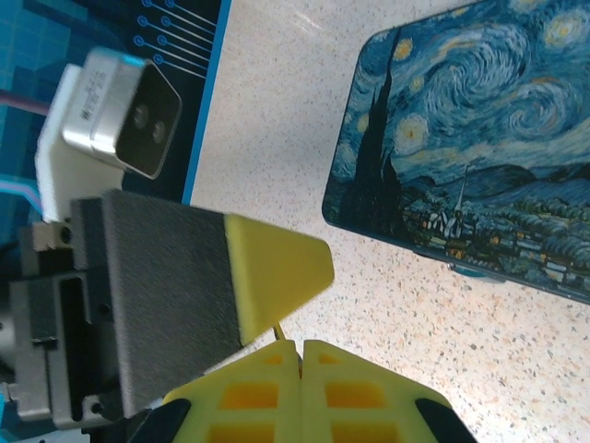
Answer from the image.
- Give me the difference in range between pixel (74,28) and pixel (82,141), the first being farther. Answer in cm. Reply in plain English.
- I'd say 47.0 centimetres.
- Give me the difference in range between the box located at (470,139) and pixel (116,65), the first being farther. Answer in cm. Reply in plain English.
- I'd say 3.1 centimetres.
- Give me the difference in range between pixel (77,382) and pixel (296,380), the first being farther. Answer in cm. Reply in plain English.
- I'd say 3.0 centimetres.
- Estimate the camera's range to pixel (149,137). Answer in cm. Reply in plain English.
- Looks like 15.7 centimetres.
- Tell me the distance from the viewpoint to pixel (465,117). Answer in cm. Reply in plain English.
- It's roughly 17.3 centimetres from the lens.
